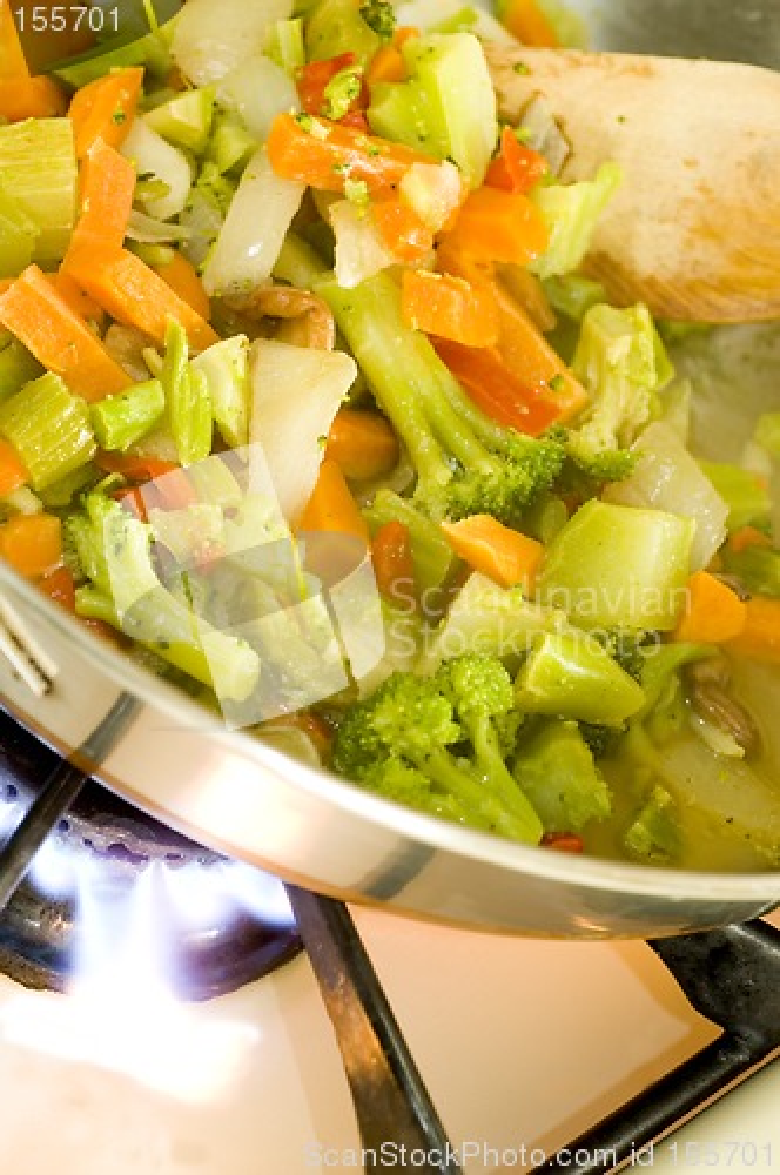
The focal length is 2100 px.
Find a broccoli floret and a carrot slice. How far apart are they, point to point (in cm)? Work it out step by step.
Broccoli floret: at (440, 414), depth ≈ 42.0 cm
Carrot slice: at (337, 156), depth ≈ 41.6 cm
Gap across the image ≈ 5.5 cm
Depth gap = 42.0 - 41.6 = 0.4 cm
Straight-line distance = sqrt(gap across the image^2 + depth gap^2) = sqrt(5.5^2 + 0.4^2) = 5.5 cm
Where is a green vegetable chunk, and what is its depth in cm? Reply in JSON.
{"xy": [619, 567], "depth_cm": 41.3}
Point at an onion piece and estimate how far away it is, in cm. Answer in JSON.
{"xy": [294, 412], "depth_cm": 40.4}
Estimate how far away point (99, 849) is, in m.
0.369
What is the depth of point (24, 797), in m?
0.362
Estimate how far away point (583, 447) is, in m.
0.428
